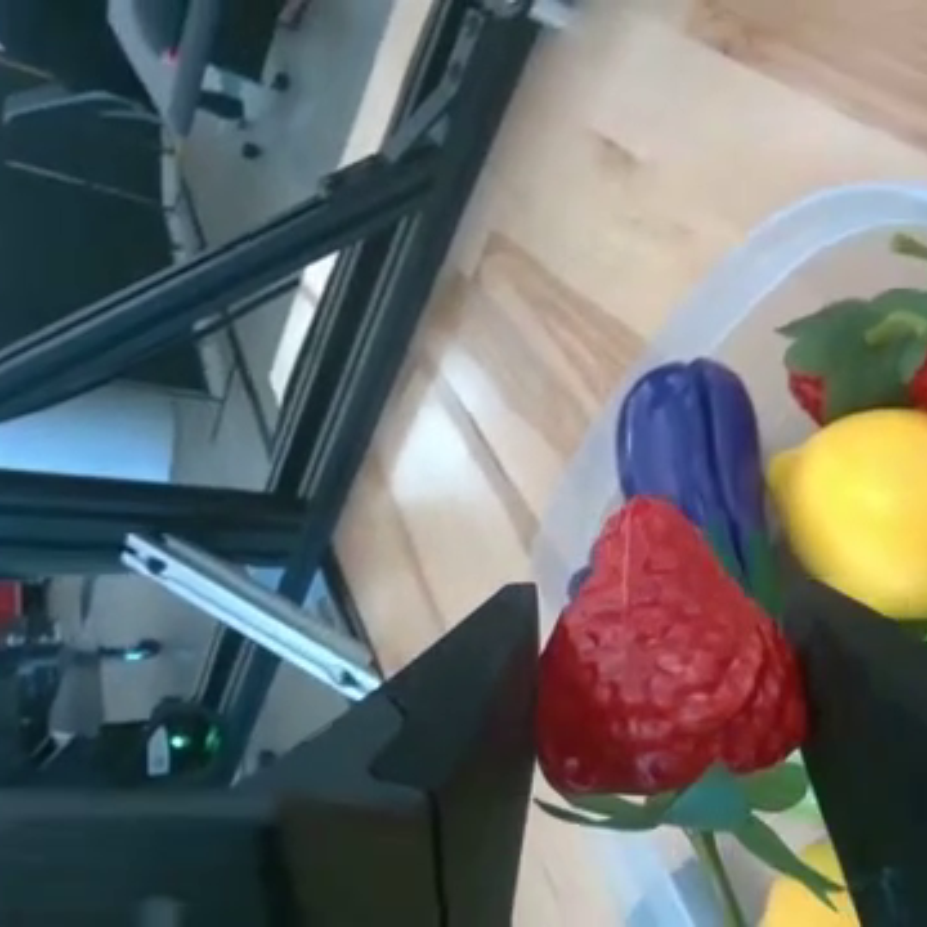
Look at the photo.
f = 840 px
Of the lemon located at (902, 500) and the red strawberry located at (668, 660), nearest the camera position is the red strawberry.
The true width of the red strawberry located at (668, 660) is 0.028 m.
